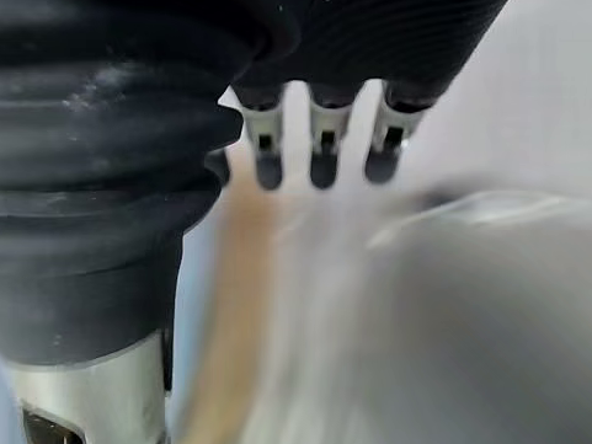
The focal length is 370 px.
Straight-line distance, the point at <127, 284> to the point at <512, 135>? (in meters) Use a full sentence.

Between the point at <127, 284> and the point at <512, 135>, the distance is 0.611m.

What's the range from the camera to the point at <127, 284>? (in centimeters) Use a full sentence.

The z-distance from the camera to the point at <127, 284> is 6.4cm.

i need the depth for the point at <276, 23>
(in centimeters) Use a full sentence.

The distance from the camera to the point at <276, 23> is 6.5cm.

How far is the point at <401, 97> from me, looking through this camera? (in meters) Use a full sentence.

The distance between the lens and the point at <401, 97> is 0.130m.

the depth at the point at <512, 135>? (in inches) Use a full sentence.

Seen from the camera, the point at <512, 135> lies at a depth of 21.8in.

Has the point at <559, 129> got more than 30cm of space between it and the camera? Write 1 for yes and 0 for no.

1

